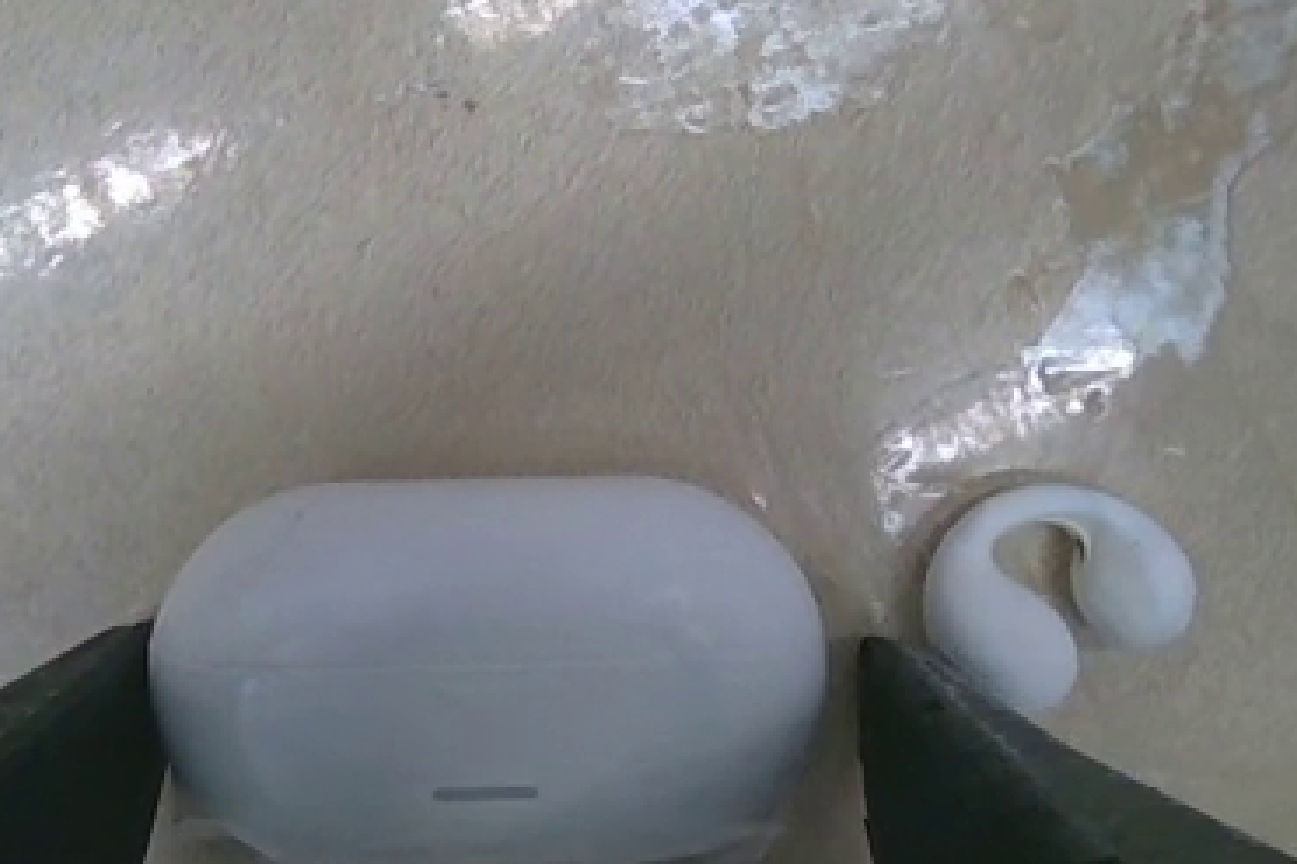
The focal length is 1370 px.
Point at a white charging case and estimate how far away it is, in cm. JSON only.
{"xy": [487, 620], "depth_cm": 12.6}
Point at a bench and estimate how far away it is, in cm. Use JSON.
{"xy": [494, 8], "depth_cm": 14.0}
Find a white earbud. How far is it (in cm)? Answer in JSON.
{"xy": [977, 606], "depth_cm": 14.1}
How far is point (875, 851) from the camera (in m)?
0.14
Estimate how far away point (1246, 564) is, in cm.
15.1
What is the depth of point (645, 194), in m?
0.14
